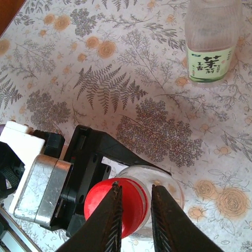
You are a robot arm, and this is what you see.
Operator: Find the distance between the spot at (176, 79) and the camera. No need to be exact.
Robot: Roughly 37 centimetres
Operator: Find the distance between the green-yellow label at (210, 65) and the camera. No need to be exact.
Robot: Roughly 27 centimetres
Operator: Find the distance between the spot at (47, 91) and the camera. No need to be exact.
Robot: Roughly 45 centimetres
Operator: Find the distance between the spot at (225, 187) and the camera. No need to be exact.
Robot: Roughly 30 centimetres
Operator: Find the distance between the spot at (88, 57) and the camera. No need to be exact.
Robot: Roughly 44 centimetres
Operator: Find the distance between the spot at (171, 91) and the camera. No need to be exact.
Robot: Roughly 36 centimetres
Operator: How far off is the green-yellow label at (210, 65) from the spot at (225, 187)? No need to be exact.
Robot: Roughly 18 centimetres
